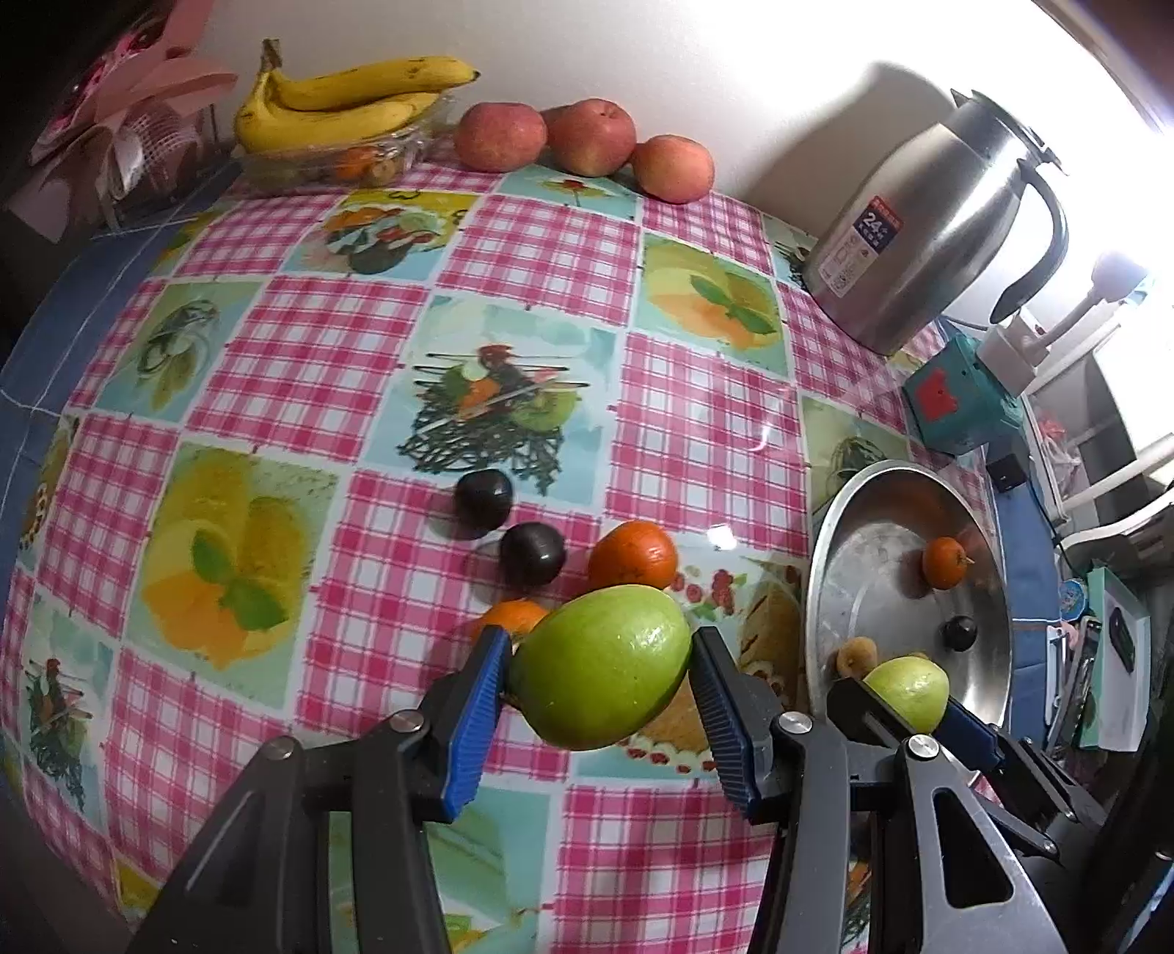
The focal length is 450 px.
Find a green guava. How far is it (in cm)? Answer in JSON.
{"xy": [602, 665], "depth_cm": 9.7}
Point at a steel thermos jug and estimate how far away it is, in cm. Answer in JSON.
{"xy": [925, 221], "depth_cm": 21.2}
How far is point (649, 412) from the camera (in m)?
0.239
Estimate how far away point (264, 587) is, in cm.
16.4
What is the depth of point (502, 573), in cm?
19.5
